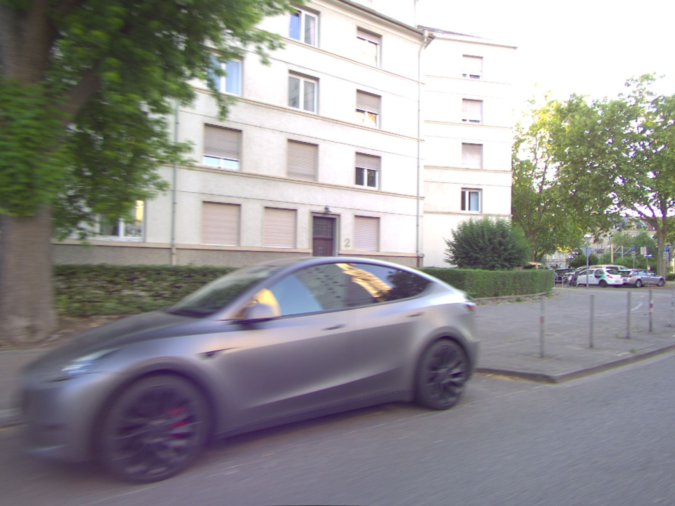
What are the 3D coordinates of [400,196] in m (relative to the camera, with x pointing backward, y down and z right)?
(-22.15, -2.88, 3.33)

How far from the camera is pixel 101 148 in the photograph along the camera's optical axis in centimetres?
785

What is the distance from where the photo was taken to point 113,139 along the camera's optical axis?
7436mm

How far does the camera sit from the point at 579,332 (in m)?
8.71

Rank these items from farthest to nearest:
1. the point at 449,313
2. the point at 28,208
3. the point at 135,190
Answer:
the point at 135,190 → the point at 28,208 → the point at 449,313

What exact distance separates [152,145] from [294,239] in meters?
10.7

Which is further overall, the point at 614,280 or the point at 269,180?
the point at 614,280

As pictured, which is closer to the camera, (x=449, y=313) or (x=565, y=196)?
(x=449, y=313)

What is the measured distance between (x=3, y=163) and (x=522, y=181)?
170 ft

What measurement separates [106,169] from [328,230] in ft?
43.4

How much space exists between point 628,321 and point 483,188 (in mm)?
20066

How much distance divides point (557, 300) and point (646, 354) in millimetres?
9526

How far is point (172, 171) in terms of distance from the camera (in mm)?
15584

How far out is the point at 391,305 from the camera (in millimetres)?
4221

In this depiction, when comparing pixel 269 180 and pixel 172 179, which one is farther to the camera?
pixel 269 180

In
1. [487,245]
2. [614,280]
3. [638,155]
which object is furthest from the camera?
[638,155]

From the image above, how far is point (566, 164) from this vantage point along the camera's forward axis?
35249mm

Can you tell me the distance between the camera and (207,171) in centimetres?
1643

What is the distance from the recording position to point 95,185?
873 cm

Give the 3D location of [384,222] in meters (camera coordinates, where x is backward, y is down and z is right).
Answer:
(-21.49, -1.49, 2.37)

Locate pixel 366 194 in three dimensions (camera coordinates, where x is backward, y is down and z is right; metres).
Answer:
(-20.81, -2.82, 1.41)

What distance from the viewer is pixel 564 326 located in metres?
9.72

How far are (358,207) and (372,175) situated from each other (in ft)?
7.52
